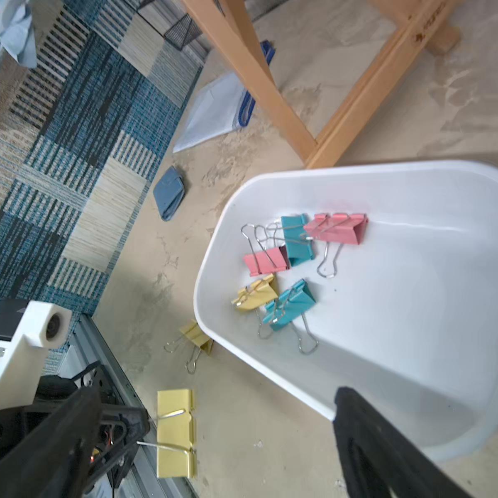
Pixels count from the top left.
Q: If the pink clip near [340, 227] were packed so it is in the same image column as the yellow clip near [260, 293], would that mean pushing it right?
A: No.
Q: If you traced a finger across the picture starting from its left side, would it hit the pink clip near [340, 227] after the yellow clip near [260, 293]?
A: Yes.
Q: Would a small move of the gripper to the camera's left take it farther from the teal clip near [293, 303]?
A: Yes.
